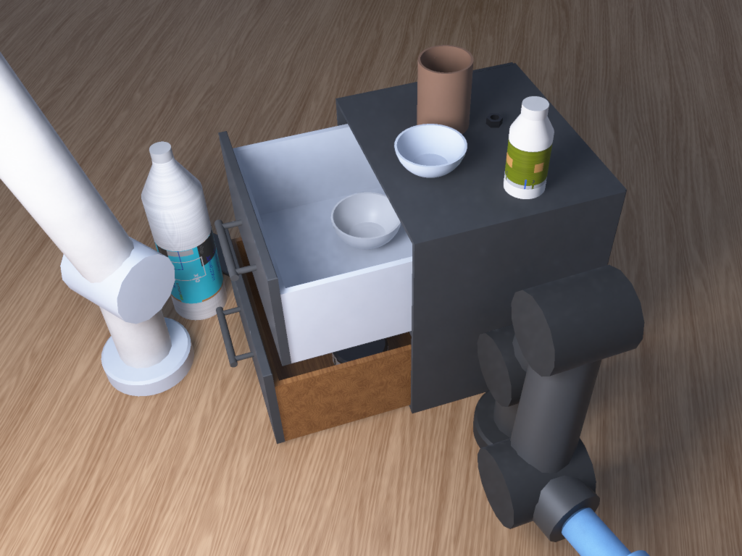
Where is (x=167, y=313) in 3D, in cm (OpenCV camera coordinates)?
(-33.5, 5.8, 131.2)

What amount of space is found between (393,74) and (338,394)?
37.31 inches

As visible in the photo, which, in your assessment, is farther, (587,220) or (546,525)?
(587,220)

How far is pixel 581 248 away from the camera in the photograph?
102.1 cm

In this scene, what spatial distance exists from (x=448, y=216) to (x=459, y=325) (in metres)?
0.170

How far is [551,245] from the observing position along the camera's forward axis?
998 millimetres

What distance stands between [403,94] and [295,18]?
972mm

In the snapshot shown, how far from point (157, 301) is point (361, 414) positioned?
327 mm

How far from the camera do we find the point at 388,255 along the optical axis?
1140mm

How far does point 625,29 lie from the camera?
191.2 cm

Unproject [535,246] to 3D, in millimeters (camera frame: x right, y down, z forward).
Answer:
(203, -39, 989)

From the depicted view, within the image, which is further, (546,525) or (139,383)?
(139,383)

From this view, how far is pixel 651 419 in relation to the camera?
44.92 inches

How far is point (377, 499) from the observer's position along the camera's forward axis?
106.5 centimetres

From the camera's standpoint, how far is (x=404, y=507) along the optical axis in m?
1.057

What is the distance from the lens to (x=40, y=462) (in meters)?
1.121

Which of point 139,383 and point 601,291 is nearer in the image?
point 601,291
